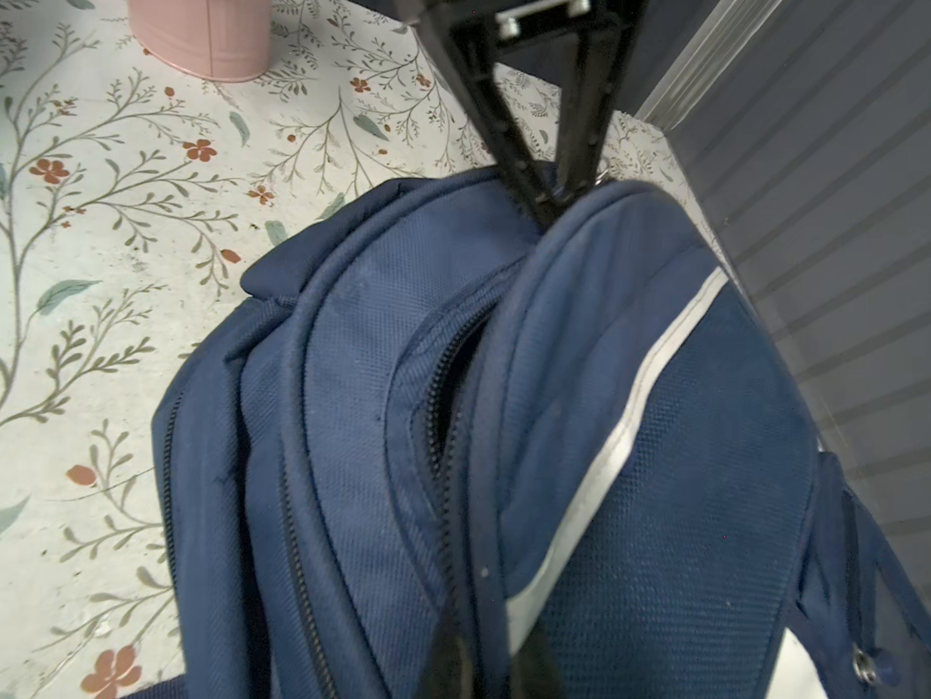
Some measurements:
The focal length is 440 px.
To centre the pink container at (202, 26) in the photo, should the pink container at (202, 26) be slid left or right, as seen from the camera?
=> right
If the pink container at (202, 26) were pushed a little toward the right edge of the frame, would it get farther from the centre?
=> no
